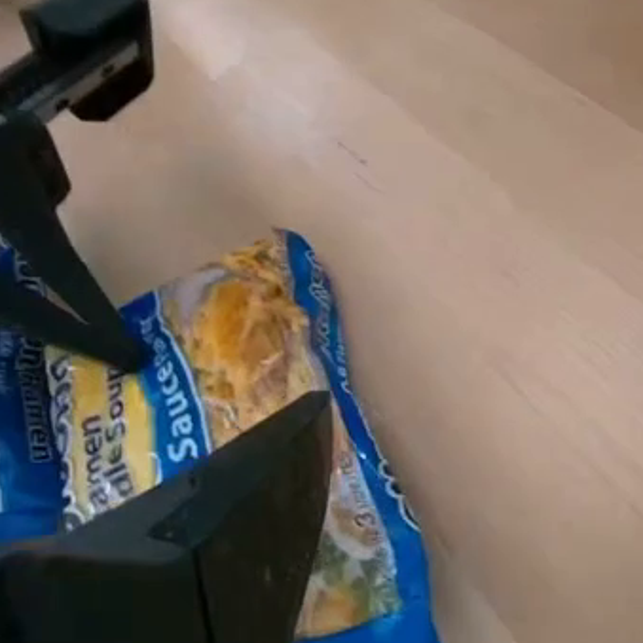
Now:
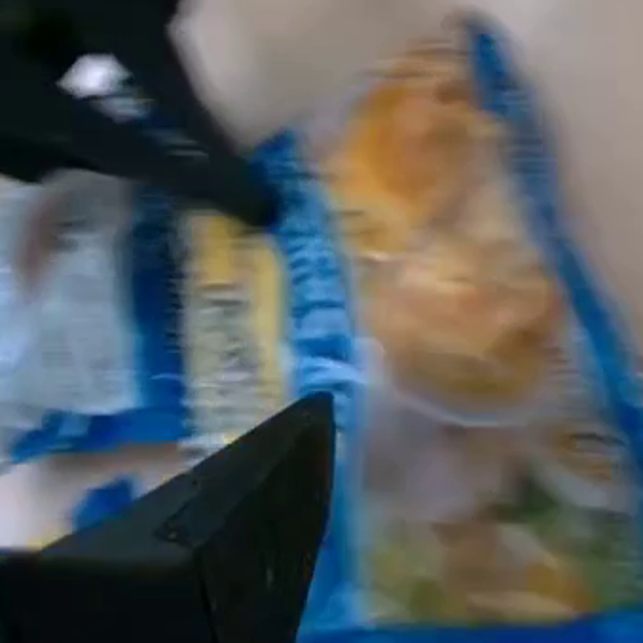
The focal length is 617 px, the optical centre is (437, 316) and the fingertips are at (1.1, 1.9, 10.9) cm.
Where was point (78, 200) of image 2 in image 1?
out of view
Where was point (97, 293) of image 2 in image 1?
out of view
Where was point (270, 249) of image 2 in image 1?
[141, 388]
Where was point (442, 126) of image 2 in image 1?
[272, 312]
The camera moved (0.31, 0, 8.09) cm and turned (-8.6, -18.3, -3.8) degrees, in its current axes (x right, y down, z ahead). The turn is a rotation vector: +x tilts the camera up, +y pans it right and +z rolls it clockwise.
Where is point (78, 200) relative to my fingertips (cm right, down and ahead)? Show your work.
Match in image 1: out of view, so can't triangulate
Depth ≈ 18.2 cm
Right of the camera = (x - centre x) · depth / focal length = (78 - 437) · 18.2 / 617 = -10.6 cm
Down from the camera = (y - centre y) · depth / focal length = (200 - 316) · 18.2 / 617 = -3.4 cm
From the fingertips = (right, down, depth) - fingertips = (-10.6, -3.4, 18.2) - (1.1, 1.9, 10.9) = (-11.7, -5.3, 7.3) cm
Between the fingers? no
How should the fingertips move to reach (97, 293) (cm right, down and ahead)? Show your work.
Match in image 1: out of view, so can't triangulate
Depth ≈ 17.3 cm
Right of the camera = (x - centre x) · depth / focal length = (97 - 437) · 17.3 / 617 = -9.5 cm
Down from the camera = (y - centre y) · depth / focal length = (293 - 316) · 17.3 / 617 = -0.6 cm
From the fingertips = (right, down, depth) - fingertips = (-9.5, -0.6, 17.3) - (1.1, 1.9, 10.9) = (-10.6, -2.5, 6.4) cm
Between the fingers? no
